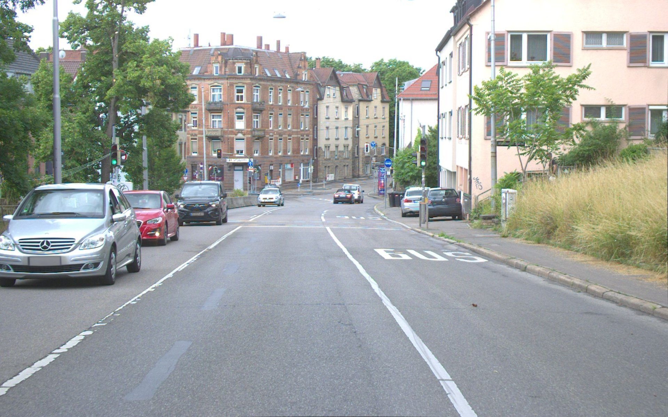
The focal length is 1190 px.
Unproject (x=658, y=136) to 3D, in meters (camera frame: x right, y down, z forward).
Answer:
(13.14, -2.72, 47.90)

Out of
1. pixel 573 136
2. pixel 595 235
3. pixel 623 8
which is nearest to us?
pixel 595 235

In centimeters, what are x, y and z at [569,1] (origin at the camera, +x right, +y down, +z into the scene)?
(953, -809, 4791)

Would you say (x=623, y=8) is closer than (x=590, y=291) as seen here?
No

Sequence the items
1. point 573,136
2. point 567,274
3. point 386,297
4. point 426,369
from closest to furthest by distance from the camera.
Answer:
point 426,369, point 386,297, point 567,274, point 573,136

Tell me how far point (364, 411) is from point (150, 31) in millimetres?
56995

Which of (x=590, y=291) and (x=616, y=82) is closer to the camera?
(x=590, y=291)

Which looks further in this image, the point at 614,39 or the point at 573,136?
the point at 614,39

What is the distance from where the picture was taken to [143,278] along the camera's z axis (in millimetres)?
19921

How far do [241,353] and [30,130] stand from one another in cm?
2745

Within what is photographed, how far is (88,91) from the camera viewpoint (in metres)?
61.9

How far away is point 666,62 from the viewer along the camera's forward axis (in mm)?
47944

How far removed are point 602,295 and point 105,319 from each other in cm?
778

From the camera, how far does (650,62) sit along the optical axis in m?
47.9

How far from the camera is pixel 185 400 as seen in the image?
27.6ft

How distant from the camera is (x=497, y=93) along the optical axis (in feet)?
137

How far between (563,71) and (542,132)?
8.94 meters

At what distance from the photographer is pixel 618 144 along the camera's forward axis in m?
47.0

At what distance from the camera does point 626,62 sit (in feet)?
157

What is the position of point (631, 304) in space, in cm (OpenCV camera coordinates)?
(405, 135, 1609)

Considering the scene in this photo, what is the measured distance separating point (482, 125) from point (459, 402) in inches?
1594

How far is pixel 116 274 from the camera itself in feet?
61.3

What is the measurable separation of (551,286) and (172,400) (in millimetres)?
11802
